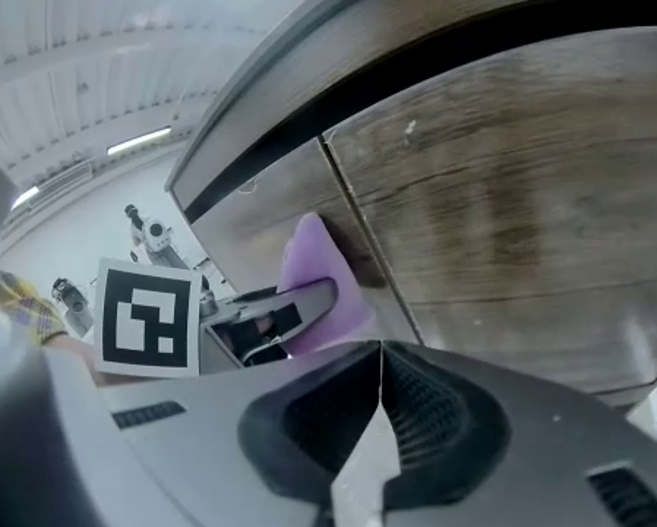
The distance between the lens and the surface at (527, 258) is 137mm.
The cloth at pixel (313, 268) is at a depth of 224mm.
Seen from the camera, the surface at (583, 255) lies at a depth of 105mm.
